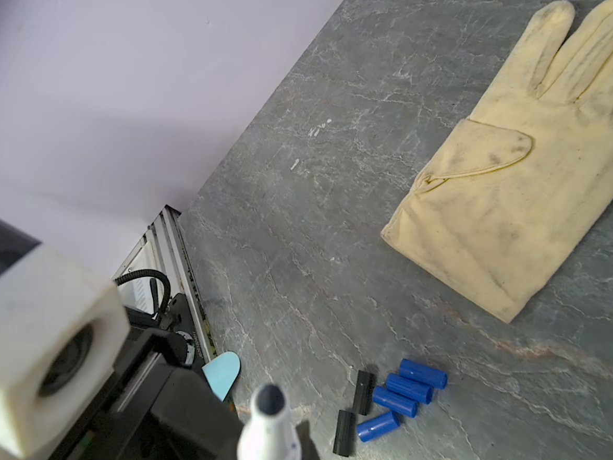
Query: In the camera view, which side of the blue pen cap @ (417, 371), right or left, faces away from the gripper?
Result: right
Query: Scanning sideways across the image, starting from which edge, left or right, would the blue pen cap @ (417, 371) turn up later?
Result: left
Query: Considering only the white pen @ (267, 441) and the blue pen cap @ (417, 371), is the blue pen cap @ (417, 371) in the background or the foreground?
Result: the background
